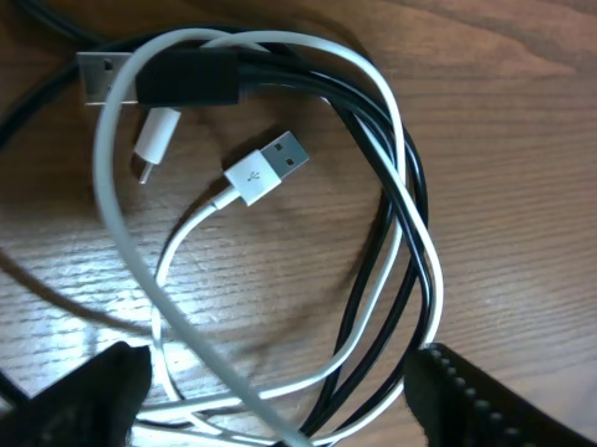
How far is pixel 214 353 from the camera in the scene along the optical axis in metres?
0.149

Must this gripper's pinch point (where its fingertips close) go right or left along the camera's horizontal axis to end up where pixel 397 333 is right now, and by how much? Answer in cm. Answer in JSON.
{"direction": "right", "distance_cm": 5.0}

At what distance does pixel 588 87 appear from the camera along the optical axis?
188mm

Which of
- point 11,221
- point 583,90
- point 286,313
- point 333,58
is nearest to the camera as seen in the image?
point 11,221

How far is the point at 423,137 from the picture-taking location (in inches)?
6.29

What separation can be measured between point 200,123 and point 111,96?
0.032 m

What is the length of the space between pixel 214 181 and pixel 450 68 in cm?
9.9

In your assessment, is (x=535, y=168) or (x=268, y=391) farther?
(x=535, y=168)

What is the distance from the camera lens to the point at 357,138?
14.3 cm

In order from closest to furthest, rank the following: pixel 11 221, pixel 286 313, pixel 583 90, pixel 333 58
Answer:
pixel 11 221
pixel 333 58
pixel 286 313
pixel 583 90

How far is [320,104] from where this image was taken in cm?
13.9

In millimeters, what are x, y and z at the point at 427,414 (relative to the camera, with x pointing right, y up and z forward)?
(29, -44, 93)

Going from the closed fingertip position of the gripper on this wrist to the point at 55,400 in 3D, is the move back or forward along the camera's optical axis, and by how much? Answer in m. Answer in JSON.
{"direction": "back", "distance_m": 0.031}

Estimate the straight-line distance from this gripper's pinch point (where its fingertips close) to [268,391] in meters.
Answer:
0.079

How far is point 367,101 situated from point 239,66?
0.152ft

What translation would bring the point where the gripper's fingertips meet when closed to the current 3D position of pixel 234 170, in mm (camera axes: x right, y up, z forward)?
(-15, 51, 35)

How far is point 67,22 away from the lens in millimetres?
102

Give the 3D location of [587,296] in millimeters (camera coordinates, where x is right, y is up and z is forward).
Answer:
(166, -42, 239)

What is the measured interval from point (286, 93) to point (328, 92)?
14 mm

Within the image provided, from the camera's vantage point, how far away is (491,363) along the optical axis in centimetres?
22.2

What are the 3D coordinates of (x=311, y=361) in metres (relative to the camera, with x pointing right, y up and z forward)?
(0.005, -0.059, 0.172)

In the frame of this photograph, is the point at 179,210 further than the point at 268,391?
No

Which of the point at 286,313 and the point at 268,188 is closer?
the point at 268,188

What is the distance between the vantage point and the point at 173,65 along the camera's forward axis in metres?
0.101

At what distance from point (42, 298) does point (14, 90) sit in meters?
0.062

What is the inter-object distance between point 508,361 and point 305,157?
0.576 ft

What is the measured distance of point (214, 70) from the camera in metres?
0.105
